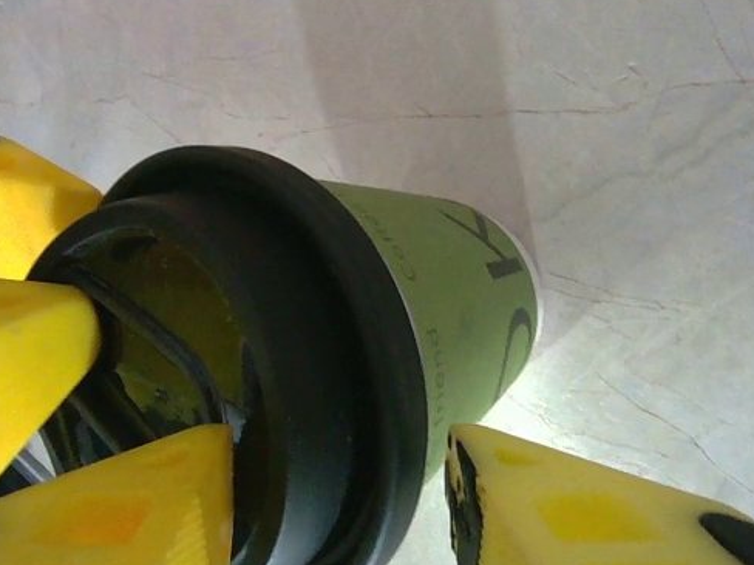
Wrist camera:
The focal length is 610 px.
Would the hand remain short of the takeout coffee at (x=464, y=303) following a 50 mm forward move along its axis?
No

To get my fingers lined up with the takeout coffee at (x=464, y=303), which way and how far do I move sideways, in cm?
It's 2.3 cm right.

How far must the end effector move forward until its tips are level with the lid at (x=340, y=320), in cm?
0.7 cm forward.

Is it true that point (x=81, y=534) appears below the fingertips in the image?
Yes.

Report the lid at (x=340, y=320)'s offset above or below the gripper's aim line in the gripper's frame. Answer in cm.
Go 2.0 cm up.

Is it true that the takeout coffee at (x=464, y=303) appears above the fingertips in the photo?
Yes.

